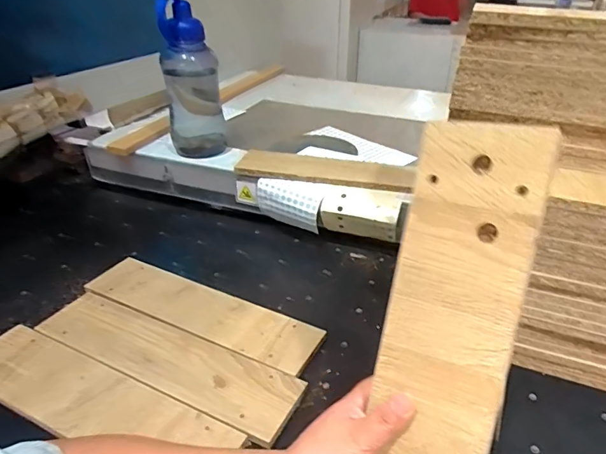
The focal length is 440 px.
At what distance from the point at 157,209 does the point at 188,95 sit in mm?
257

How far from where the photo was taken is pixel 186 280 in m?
0.689

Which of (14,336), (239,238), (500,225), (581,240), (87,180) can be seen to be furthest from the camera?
(87,180)

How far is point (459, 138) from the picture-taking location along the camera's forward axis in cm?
32.0

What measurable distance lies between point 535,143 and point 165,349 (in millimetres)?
491

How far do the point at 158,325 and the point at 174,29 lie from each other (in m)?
0.489

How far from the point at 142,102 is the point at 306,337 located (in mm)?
702

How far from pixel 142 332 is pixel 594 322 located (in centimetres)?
57.5

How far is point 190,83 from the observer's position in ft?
3.063

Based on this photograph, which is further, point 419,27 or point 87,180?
point 419,27

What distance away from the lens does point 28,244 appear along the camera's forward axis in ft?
2.556

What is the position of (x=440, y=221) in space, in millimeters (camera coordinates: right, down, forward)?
(102, -4, 320)

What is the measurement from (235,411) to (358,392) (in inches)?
7.78

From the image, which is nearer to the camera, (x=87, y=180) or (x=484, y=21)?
(x=484, y=21)

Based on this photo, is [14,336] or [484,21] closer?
[484,21]

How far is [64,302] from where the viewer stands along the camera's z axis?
650mm

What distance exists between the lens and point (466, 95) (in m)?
0.528

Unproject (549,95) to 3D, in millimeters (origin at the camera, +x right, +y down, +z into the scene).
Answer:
(280, -149, 496)

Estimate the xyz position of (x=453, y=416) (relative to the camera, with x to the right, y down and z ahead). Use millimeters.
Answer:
(108, 136, 303)

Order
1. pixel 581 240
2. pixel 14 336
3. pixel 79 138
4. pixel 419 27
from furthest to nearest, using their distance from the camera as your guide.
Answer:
pixel 419 27
pixel 79 138
pixel 14 336
pixel 581 240

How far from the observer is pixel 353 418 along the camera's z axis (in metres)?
0.332

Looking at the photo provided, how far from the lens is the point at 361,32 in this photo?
221.7 centimetres

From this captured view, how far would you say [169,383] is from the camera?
534 mm
